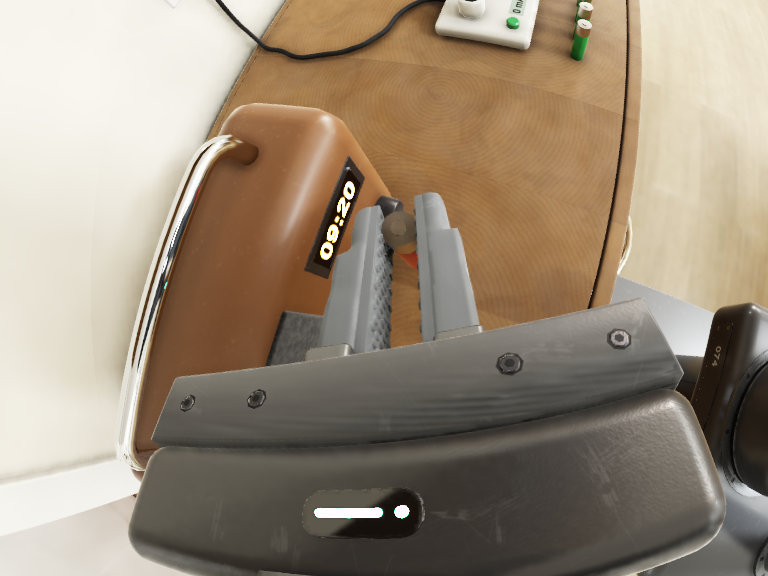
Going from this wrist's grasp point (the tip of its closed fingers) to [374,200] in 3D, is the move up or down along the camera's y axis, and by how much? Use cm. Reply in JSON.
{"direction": "up", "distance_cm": 3.2}

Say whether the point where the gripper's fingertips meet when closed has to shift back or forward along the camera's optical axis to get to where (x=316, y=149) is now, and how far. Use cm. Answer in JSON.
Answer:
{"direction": "forward", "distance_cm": 2.4}

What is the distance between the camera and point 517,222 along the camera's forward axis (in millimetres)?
294

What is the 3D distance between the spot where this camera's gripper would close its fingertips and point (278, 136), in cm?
8.4

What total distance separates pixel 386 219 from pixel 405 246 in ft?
0.04

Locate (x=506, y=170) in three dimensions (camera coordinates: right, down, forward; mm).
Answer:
(106, -102, 301)

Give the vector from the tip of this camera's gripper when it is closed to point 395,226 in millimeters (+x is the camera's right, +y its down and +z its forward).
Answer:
(-4, 5, -17)

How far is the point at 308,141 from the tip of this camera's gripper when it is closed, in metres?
0.07

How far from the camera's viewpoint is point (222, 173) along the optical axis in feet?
0.60

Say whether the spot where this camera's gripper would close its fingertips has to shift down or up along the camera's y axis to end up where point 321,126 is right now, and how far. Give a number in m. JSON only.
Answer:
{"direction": "up", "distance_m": 0.054}

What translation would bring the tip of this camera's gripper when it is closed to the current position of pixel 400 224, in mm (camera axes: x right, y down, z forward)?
(-2, 5, -17)

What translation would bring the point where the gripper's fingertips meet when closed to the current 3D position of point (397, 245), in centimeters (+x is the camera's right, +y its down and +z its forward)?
(-0.3, 1.2, -1.6)

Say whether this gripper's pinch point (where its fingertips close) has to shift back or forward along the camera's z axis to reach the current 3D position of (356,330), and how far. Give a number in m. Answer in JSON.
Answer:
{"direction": "back", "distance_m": 0.054}

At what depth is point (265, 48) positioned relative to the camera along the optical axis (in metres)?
0.39

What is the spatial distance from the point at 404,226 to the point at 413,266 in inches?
1.69

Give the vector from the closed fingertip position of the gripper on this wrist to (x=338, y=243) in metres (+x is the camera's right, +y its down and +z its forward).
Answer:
(-0.035, 0.002, 0.067)

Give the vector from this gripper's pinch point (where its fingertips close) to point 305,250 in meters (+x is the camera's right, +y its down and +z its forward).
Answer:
(-0.048, 0.009, 0.034)

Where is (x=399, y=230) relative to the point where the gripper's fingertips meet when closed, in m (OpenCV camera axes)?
(-0.002, 0.007, -0.017)

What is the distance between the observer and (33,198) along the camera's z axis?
0.22 m
